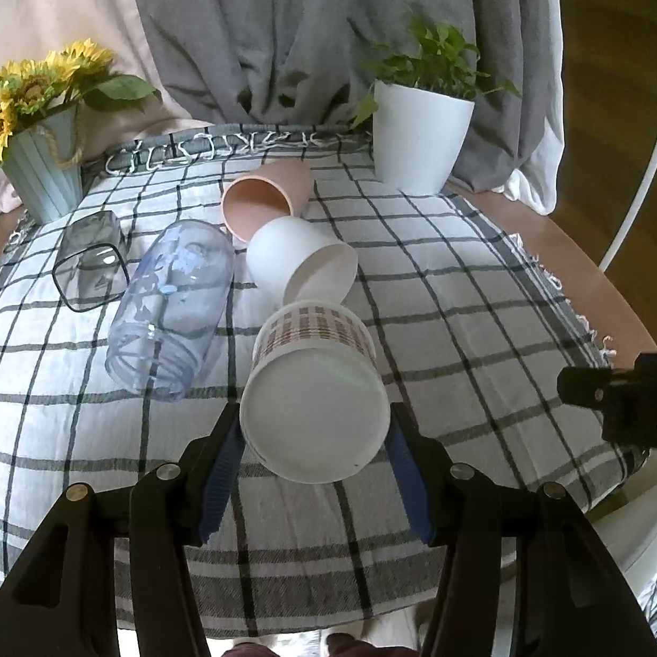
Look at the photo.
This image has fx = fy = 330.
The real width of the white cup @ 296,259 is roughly 8.4 centimetres.
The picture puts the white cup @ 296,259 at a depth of 20.6 centimetres.
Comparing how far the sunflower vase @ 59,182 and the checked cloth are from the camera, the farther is the sunflower vase.
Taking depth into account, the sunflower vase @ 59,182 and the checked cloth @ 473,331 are 55.5 centimetres apart.
